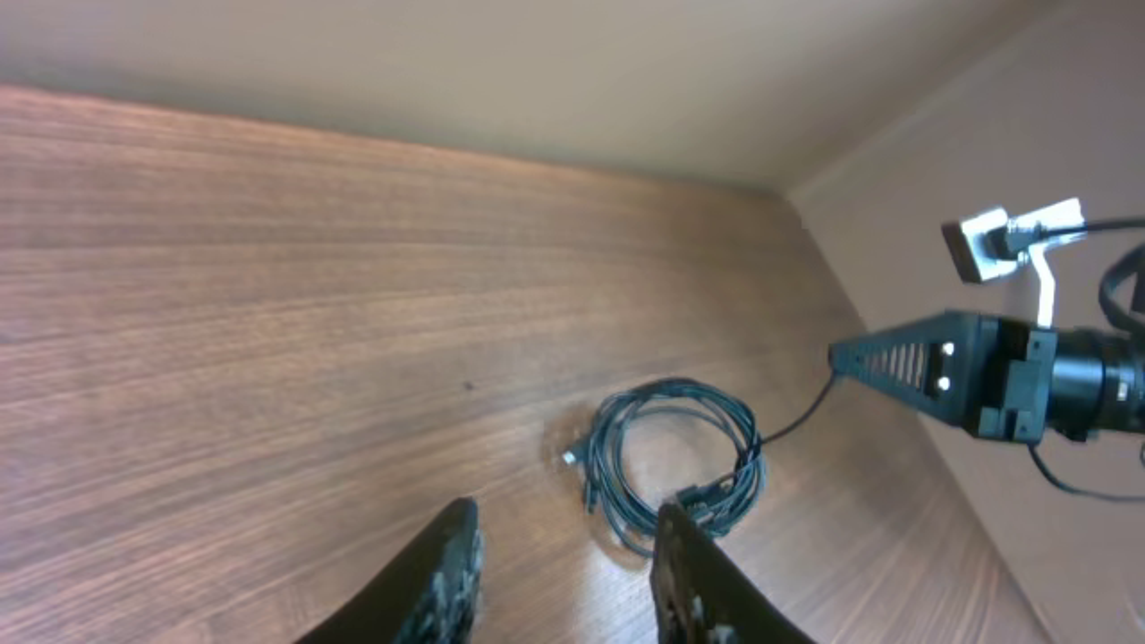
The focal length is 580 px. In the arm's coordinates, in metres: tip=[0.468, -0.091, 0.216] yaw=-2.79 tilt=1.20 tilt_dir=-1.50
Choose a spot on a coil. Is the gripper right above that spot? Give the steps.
Coil: at (716, 501)
Spot straight below the gripper: below the image
Gap right in the image ≈ 0.279 m
Gap up in the image ≈ 0.129 m
Image right, in the arm's axes = (cos(yaw), sin(yaw)) = (cos(-2.79), sin(-2.79)) = (-0.939, -0.344)
Image up, in the arm's axes = (-sin(yaw), cos(yaw)) = (0.344, -0.939)
Move = gap right · image right + gap up · image up = 0.279 · (-0.939, -0.344) + 0.129 · (0.344, -0.939) = (-0.218, -0.217) m
Goal = tip + move = (0.468, -0.091) + (-0.218, -0.217) = (0.250, -0.308) m
Distance to move = √((-0.218)² + (-0.217)²) = 0.308 m
Lined up (within 0.02 m)? 0.308 ≥ 0.02, so no
